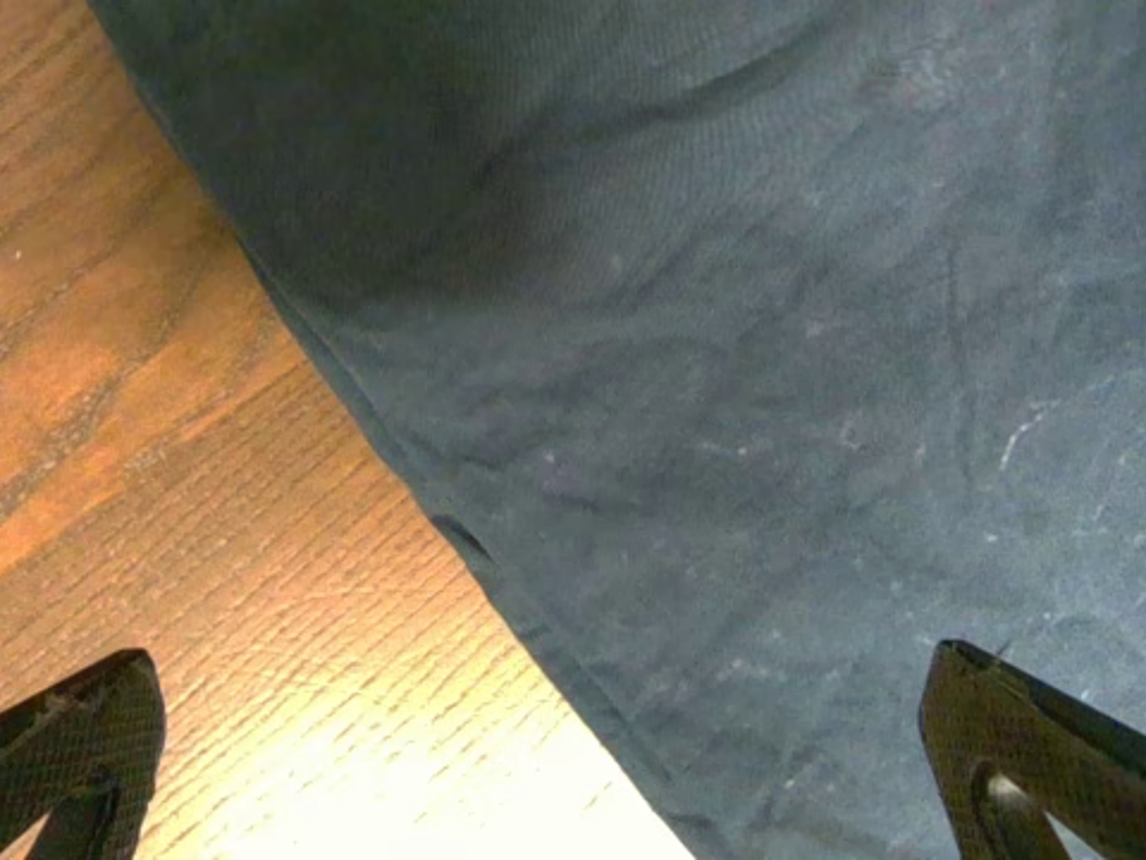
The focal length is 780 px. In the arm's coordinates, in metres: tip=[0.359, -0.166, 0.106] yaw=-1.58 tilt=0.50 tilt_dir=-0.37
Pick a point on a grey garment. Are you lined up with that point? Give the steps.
Grey garment: at (789, 295)
Going straight down, the gripper lands at: (456, 575)
Error right in the picture ≈ 0.088 m
Error up in the picture ≈ 0.076 m
Picture right, in the arm's axes = (cos(yaw), sin(yaw)) = (cos(-1.58), sin(-1.58)) = (-0.009, -1.000)
Picture up, in the arm's axes = (-sin(yaw), cos(yaw)) = (1.000, -0.009)
Move = error right × picture right + error up × picture up = 0.088 × (-0.009, -1.000) + 0.076 × (1.000, -0.009) = (0.075, -0.089) m
Target = tip + move = (0.359, -0.166) + (0.075, -0.089) = (0.434, -0.255) m
Length of the move = √(0.075² + (-0.089)²) = 0.116 m
Lined up (within 0.02 m)? 0.116 ≥ 0.02, so no
